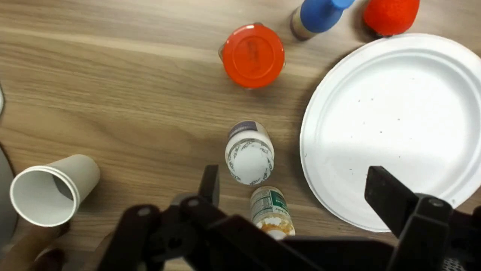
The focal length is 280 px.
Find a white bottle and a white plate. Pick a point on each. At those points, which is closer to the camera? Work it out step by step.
White bottle: at (249, 149), depth ≈ 23.4 cm
White plate: at (393, 115), depth ≈ 31.0 cm
Compare the depths: 23.4 < 31.0
Closer: white bottle
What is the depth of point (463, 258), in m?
0.114
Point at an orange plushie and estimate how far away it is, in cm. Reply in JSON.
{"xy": [389, 14], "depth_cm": 25.0}
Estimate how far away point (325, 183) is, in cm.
31.5
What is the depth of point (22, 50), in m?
0.294
